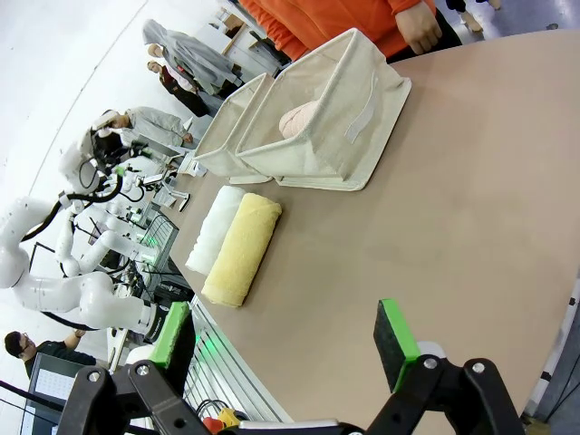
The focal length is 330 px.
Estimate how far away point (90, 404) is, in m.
0.077
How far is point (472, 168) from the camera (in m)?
0.333
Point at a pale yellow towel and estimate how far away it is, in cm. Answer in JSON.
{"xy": [243, 250], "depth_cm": 57.5}
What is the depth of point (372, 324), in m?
0.352
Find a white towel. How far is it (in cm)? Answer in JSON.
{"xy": [210, 228], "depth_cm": 70.1}
